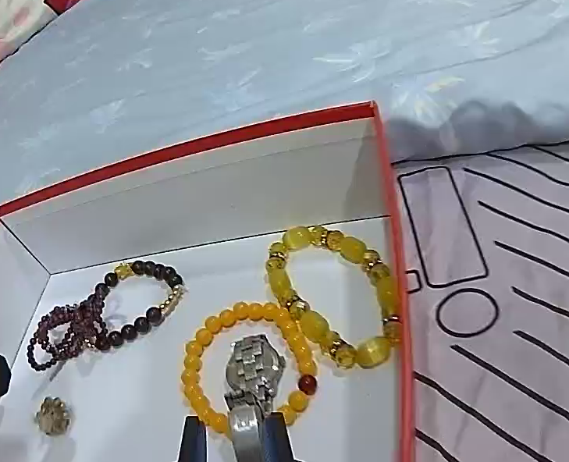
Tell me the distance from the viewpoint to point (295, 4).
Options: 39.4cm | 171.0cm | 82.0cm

39.4cm

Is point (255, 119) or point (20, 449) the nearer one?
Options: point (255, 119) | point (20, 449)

point (20, 449)

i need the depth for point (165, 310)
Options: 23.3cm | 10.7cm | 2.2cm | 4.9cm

23.3cm

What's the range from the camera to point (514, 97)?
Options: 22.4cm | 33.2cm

22.4cm

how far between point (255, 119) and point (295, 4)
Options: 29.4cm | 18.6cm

18.6cm

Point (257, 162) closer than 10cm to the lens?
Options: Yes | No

No

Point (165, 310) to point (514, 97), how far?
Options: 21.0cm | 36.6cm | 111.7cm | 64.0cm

21.0cm

